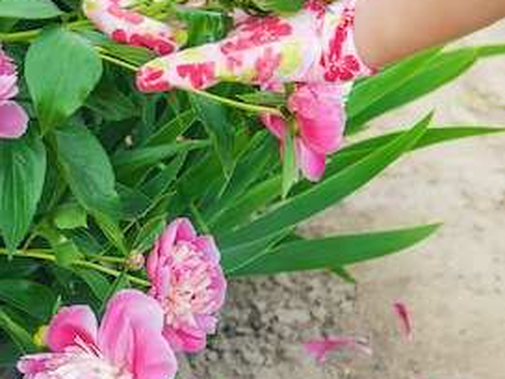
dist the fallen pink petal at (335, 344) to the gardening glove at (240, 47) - 0.6 metres
